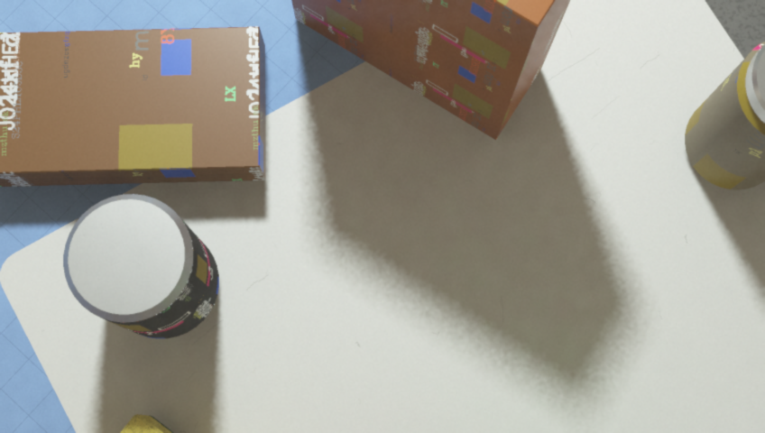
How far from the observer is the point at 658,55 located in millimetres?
758

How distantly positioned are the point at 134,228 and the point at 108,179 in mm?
116

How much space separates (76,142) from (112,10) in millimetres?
113

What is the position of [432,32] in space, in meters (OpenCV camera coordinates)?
(0.029, -0.106, 0.632)

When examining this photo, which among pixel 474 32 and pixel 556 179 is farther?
pixel 556 179

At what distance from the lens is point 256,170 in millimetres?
713

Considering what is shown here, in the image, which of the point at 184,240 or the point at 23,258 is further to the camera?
the point at 23,258

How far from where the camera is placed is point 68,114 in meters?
0.711

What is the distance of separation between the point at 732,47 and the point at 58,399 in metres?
0.514

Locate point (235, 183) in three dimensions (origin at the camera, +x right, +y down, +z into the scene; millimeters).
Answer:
(-100, -22, 740)

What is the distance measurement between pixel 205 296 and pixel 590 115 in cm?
28.7

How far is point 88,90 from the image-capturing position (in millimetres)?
714

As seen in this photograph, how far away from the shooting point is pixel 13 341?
2.358 ft

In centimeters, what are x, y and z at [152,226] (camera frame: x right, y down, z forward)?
(-13.1, 0.6, 62.2)

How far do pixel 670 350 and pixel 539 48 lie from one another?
0.741ft

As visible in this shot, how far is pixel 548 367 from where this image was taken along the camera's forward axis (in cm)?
71.5

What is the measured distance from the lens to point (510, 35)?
571 millimetres

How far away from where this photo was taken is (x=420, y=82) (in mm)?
727

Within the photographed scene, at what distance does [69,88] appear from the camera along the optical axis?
714mm

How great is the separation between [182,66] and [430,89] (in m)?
0.164

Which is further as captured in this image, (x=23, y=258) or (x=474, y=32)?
(x=23, y=258)
